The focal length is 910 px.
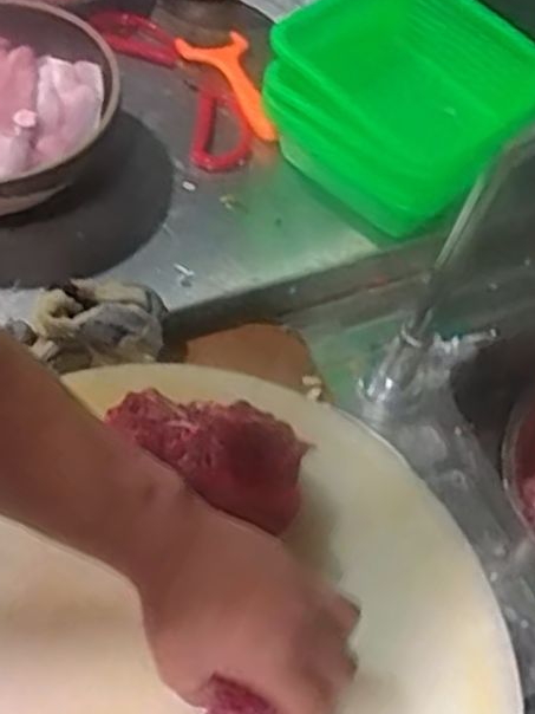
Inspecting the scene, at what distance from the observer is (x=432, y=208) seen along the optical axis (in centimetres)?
69.6

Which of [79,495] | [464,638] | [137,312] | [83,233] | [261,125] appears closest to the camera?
[79,495]

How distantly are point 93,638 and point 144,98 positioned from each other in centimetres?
51.1

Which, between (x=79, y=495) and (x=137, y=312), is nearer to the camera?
(x=79, y=495)

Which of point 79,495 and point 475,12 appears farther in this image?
point 475,12

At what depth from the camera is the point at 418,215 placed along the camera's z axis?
0.706 meters

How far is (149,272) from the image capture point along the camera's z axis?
712 mm

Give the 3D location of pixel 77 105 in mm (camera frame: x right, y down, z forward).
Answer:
(-156, -204, 736)

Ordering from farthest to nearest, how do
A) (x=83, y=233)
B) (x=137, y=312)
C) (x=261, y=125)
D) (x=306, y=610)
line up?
(x=261, y=125), (x=83, y=233), (x=137, y=312), (x=306, y=610)

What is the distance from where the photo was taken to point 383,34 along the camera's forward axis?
79.6cm

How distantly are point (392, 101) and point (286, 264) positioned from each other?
178 millimetres

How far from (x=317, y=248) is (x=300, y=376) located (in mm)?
114

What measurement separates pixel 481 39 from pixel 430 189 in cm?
17.5

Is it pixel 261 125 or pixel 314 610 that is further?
pixel 261 125

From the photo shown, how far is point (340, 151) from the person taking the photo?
714 millimetres

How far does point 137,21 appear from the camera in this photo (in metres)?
0.876

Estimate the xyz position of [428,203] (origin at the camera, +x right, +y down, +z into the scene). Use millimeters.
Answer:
(118, -114, 695)

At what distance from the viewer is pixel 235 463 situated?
0.544m

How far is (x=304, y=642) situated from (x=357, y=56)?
0.533 meters

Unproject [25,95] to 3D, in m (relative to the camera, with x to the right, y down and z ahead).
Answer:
(-0.191, -0.206, 0.707)

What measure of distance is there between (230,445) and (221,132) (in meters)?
0.361

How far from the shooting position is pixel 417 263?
0.792 m

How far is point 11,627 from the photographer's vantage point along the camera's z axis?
519 millimetres
